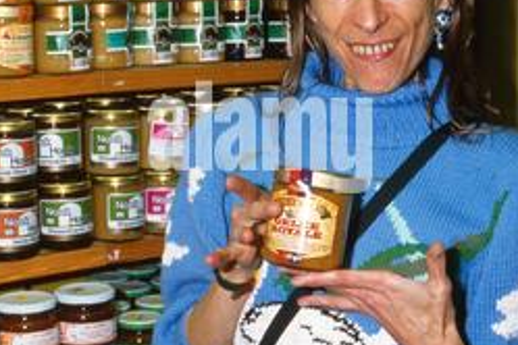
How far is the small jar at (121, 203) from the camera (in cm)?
218.6
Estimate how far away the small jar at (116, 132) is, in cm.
216.6
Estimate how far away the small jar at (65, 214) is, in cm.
212.9
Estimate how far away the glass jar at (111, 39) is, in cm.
215.2
